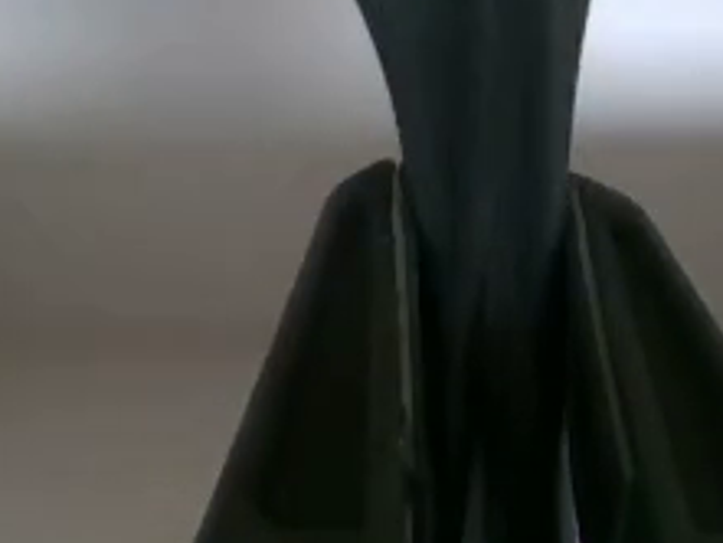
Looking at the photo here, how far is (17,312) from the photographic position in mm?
353

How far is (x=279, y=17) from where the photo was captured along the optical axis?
1.066 ft

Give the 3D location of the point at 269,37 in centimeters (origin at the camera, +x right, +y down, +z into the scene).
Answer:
(-2.8, -7.2, 32.7)

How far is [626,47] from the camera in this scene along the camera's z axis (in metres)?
0.33

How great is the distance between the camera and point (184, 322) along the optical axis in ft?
1.16

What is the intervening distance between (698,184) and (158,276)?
0.581 feet

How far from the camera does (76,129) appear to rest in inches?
13.23

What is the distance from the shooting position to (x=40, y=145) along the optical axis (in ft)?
1.10

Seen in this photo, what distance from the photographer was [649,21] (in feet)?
1.06

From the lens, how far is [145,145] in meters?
0.34

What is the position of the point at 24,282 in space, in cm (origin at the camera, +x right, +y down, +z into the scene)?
(-10.9, 0.3, 35.1)

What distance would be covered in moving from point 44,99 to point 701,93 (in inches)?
8.08

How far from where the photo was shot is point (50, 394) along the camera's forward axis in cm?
30.9

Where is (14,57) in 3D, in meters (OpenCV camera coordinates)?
(-0.106, -0.066, 0.329)
